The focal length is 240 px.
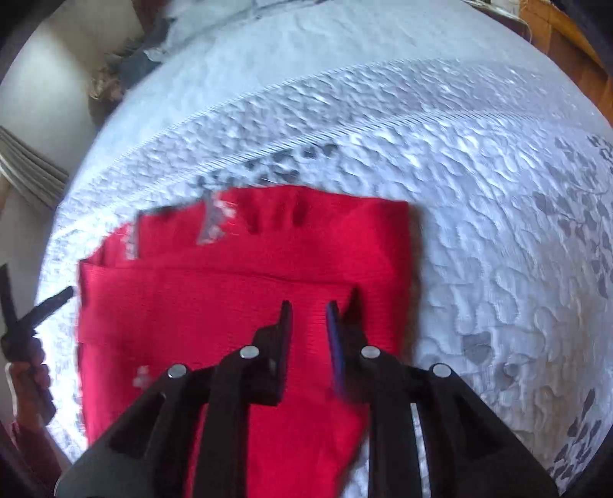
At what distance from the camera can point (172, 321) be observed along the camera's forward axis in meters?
0.209

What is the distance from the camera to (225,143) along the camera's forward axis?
0.298 meters

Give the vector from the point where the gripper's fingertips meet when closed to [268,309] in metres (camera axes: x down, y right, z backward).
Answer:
(0.011, -0.034, -0.056)

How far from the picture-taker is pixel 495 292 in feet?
0.433

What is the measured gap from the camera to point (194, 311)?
0.207m

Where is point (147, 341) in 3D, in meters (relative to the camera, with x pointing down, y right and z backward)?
(0.102, -0.182, -0.206)

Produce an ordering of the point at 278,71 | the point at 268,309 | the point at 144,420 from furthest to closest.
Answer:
the point at 278,71, the point at 268,309, the point at 144,420

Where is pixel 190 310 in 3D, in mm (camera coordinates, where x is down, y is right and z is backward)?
(59, -117, -208)

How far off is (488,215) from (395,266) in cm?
9.8

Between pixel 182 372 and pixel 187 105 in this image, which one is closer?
pixel 182 372

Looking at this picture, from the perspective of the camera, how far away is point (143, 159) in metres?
0.363

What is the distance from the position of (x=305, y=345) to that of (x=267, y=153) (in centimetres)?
21.8

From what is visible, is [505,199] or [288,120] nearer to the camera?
[505,199]

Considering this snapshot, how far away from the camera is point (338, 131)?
241mm

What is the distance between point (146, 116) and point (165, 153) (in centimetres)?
30.4

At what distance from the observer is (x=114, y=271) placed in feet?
0.871

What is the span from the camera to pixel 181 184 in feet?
0.971

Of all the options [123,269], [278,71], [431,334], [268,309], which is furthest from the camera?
[278,71]

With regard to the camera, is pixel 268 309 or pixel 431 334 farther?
pixel 268 309

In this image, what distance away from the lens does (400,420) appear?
0.048 meters

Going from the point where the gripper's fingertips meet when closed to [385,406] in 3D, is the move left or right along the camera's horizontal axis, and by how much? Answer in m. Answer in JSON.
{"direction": "right", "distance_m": 0.021}

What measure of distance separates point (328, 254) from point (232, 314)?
99 millimetres

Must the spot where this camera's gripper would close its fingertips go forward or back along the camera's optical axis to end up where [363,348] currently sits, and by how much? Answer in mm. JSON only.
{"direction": "back", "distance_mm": 47}

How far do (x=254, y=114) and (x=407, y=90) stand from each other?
22.0 cm

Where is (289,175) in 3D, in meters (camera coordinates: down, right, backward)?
(-0.081, -0.020, -0.240)

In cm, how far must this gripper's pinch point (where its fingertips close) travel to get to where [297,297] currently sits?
5.1

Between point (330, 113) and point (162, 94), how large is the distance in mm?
603
